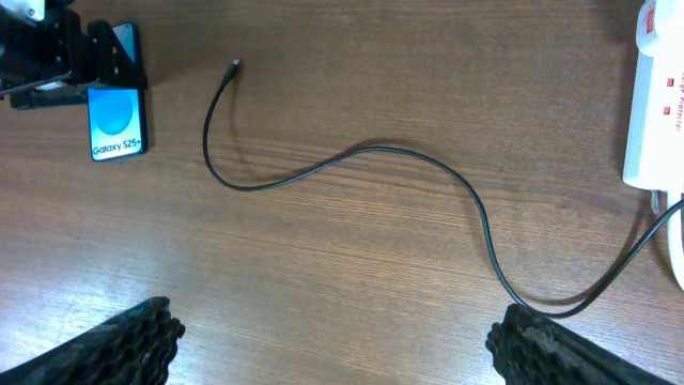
### If the phone seen at (114, 103) had been mistakenly moved to exactly where the charger seen at (654, 156) is, which way would it need to go back in the image, right or left?
[A] left
[B] right
[A]

### If the gripper shifted slightly right, as seen from its camera, would its distance to the phone seen at (114, 103) become larger or smaller?
[A] larger
[B] smaller
[A]

### Stretching a string straight from the camera to each, which of the charger seen at (654, 156) or the phone seen at (114, 103) needs less string?
[A] the phone
[B] the charger
[B]

### Would taping a card over the right half of the image leave the charger seen at (654, 156) mostly uncovered?
[A] yes
[B] no
[B]

